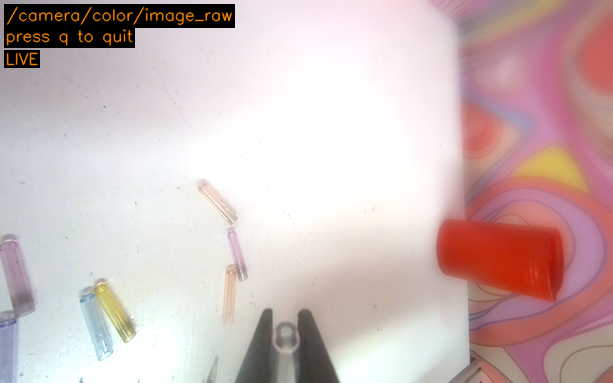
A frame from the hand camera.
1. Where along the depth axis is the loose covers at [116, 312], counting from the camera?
19.8 cm
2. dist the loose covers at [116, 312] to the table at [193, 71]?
20.8 cm
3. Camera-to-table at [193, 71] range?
23.9 cm
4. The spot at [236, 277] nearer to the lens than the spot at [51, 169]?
no
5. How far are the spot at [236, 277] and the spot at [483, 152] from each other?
61.6 cm
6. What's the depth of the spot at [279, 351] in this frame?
29.9 cm
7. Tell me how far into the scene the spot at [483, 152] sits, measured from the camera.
62.4 cm
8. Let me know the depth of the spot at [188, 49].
23.6 cm
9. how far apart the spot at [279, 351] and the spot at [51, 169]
27.1 cm
